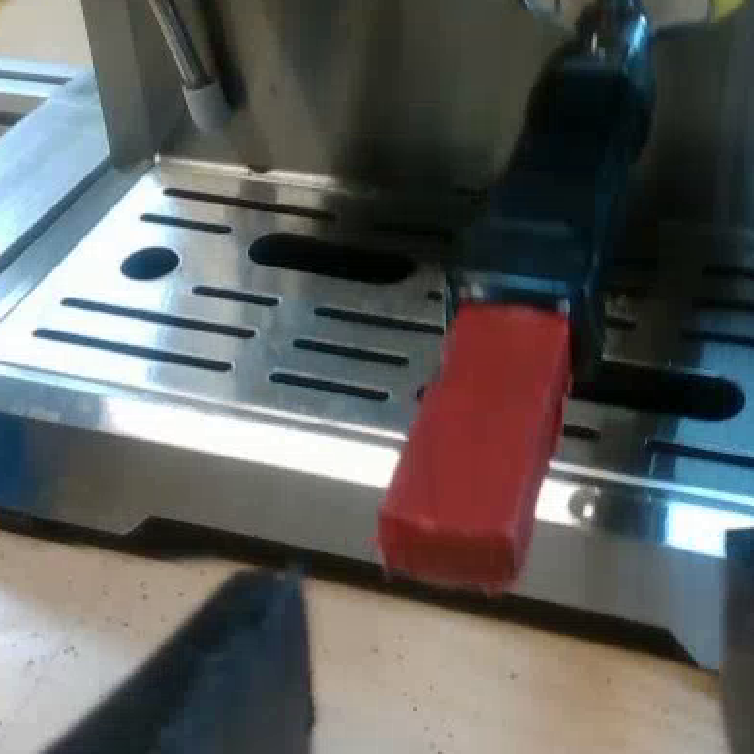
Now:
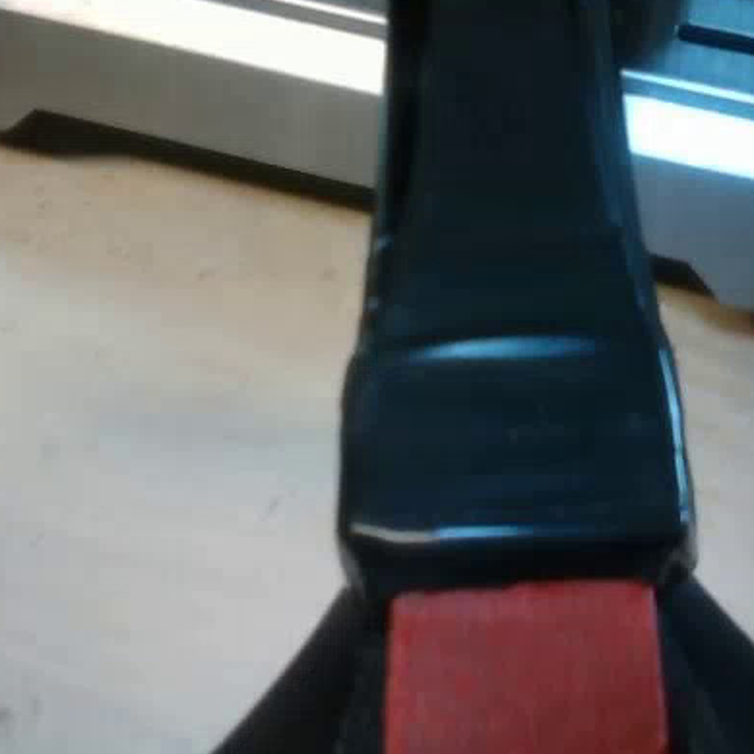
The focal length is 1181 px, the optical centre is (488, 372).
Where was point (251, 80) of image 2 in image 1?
[319, 486]
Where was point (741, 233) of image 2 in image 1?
[709, 601]
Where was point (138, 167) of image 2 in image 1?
[224, 565]
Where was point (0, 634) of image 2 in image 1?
out of view
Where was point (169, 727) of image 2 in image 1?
out of view
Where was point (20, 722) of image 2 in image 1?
out of view
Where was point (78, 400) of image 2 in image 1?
out of view
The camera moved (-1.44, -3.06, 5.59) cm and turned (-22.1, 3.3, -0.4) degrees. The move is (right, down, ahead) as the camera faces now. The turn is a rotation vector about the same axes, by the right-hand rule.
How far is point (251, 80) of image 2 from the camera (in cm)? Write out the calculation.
Match in image 1: (319, 486)
Lens distortion: small
Corrected for the turn = (319, 486) rotated by (22.1, -3.3, 0.4) degrees = (241, 17)
Parallax in y = 17 − 80 = -63 px
Pixels from centre = 17 − 372 = -355 px
Depth = (focal length × move down − pixels from centre × move ahead) / parallax = (1181 × (-3.06) − (-355) × 5.59) / (-63) = (-3613.86 − (-1984.45)) / (-63) = -1629.41 / (-63) = 25.9 cm
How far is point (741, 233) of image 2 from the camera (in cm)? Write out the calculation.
Match in image 1: (709, 601)
Lens distortion: small
Corrected for the turn = (709, 601) rotated by (22.1, -3.3, 0.4) degrees = (639, 141)
Parallax in x = 639 − 741 = -102 px
Pixels from centre = 639 − 488 = 151 px
Depth = (focal length × move right − pixels from centre × move ahead) / parallax = (1181 × (-1.44) − 151 × 5.59) / (-102) = (-1700.64 − 844.09) / (-102) = -2544.73 / (-102) = 24.9 cm
